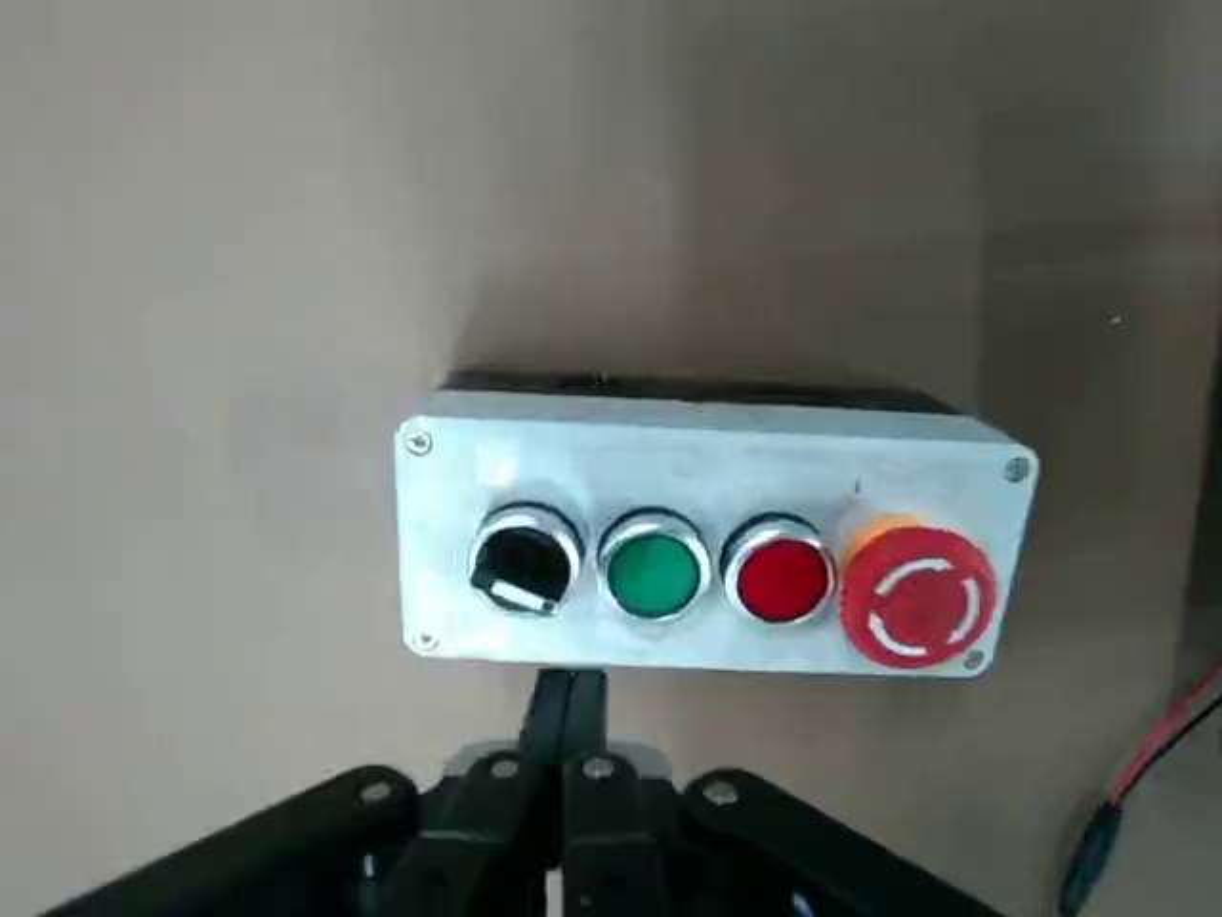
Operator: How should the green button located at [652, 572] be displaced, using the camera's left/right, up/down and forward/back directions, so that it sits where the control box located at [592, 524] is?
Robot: Left 1.5 centimeters / up 1.2 centimeters / forward 0.6 centimeters
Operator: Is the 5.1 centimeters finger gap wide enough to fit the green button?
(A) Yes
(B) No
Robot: (A) Yes
